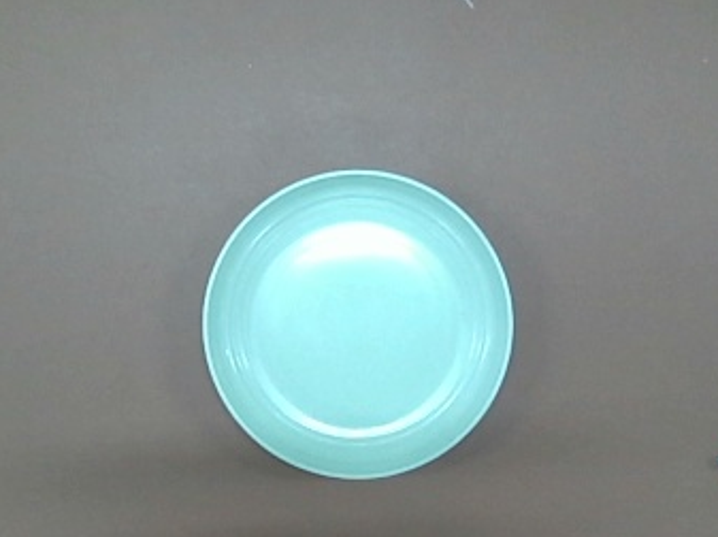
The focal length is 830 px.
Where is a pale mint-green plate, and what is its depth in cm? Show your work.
Location: (359, 301)
Opposite edges: (203, 324), (512, 324)
Span in the image = 512 - 203 = 309 px
Real span ≈ 19.7 cm
Depth = focal length * real span / span in the image = 830 * 19.7 / 309 = 52.9 cm
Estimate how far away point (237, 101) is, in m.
0.537
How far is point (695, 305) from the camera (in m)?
0.558
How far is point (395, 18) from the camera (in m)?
0.535
